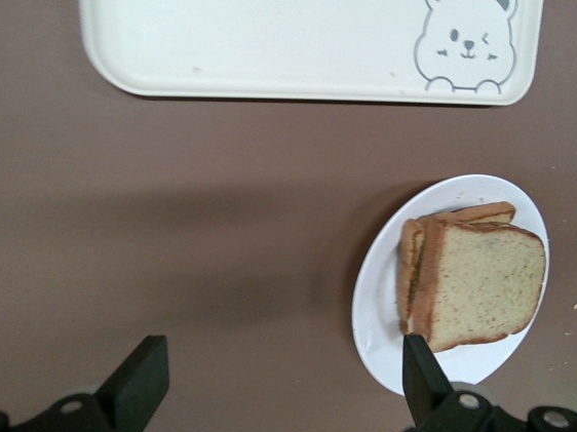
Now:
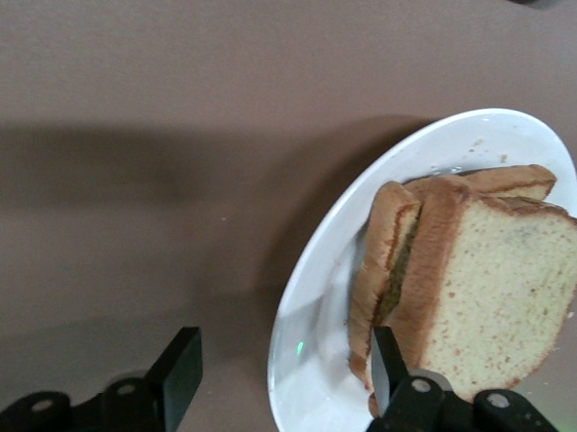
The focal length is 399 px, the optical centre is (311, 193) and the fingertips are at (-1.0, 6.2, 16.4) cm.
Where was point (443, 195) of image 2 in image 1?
[434, 224]
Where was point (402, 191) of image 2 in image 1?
[415, 223]
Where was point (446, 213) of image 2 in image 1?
[436, 233]
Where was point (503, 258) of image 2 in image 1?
[477, 256]
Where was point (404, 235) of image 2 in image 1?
[419, 246]
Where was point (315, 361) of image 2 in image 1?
[378, 321]
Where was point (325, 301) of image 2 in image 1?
[381, 286]
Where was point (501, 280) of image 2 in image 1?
[478, 269]
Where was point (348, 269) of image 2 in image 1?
[394, 268]
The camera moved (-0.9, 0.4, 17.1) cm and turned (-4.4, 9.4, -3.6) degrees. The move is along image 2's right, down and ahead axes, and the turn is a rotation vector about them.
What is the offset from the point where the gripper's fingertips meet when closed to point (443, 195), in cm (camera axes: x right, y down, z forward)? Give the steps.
Match in image 1: (434, 224)
Lens distortion: small
With the camera's turn undone = (434, 224) rotated by (4.4, -9.4, 3.6) degrees = (364, 198)
Disparity in x = 364 - 443 = -79 px
Pixels from centre = 364 - 311 = 53 px
Depth = (focal length * move right - pixels from centre * move ahead) / disparity = (399 * (-0.9) - 53 * 17.1) / (-79) = (-359.1 - 906.3) / (-79) = -1265.4 / (-79) = 16.0 cm
Right of the camera = (x - centre x) * depth / focal length = (443 - 311) * 16.0 / 399 = 5.3 cm
Down from the camera = (y - centre y) * depth / focal length = (195 - 193) * 16.0 / 399 = 0.1 cm
From the fingertips = (right, down, depth) - fingertips = (5.3, 0.1, 16.0) - (-1.0, 6.2, 16.4) = (6.3, -6.1, -0.4) cm
Would closing now pinch that exact spot? no
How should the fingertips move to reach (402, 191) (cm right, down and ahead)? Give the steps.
Match in image 1: (415, 223)
Lens distortion: small
With the camera's turn undone = (415, 223) rotated by (4.4, -9.4, 3.6) degrees = (346, 196)
Disparity in x = 346 - 402 = -56 px
Pixels from centre = 346 - 311 = 35 px
Depth = (focal length * move right - pixels from centre * move ahead) / disparity = (399 * (-0.9) - 35 * 17.1) / (-56) = (-359.1 - 598.5) / (-56) = -957.6 / (-56) = 17.1 cm
Right of the camera = (x - centre x) * depth / focal length = (402 - 311) * 17.1 / 399 = 3.9 cm
Down from the camera = (y - centre y) * depth / focal length = (191 - 193) * 17.1 / 399 = -0.1 cm
From the fingertips = (right, down, depth) - fingertips = (3.9, -0.1, 17.1) - (-1.0, 6.2, 16.4) = (4.9, -6.3, 0.7) cm
Would closing now pinch that exact spot? no
